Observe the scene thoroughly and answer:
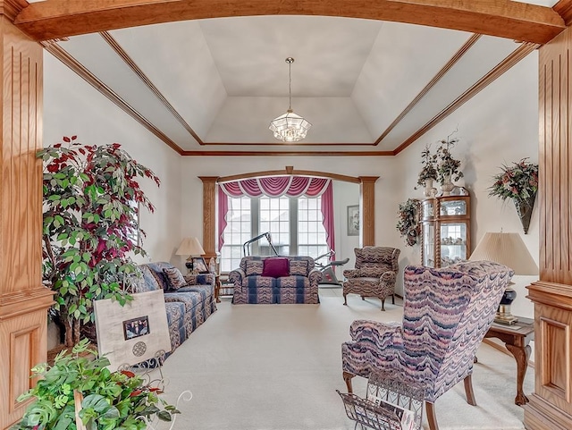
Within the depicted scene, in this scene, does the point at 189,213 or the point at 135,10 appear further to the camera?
the point at 189,213

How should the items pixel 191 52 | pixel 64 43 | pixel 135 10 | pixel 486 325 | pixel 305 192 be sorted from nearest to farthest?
pixel 135 10 → pixel 486 325 → pixel 64 43 → pixel 191 52 → pixel 305 192

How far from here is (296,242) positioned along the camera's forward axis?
356 inches

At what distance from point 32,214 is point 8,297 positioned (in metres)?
0.48

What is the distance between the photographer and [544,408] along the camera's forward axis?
2074 mm

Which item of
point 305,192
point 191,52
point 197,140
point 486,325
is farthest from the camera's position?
point 305,192

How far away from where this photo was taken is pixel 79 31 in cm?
204

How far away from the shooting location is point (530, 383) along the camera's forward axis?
2.91m

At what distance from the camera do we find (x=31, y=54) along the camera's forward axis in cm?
196

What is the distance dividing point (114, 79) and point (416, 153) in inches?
191

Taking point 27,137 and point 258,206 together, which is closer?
point 27,137

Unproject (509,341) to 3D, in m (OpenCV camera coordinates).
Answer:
(1.69, 0.96, 2.54)

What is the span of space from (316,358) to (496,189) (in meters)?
2.47

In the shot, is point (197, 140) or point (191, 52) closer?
point (191, 52)

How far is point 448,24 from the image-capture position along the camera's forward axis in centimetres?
206

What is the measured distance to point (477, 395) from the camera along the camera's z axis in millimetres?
2664

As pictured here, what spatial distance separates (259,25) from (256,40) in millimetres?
320

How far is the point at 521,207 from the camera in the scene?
3.18 m

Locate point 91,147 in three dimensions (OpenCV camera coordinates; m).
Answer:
(-1.39, -0.48, 2.40)

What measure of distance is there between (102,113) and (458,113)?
450 cm

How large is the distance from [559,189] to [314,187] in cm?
684

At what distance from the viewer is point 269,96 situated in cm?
617

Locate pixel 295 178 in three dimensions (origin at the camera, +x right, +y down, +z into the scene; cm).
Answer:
(24, -94, 863)
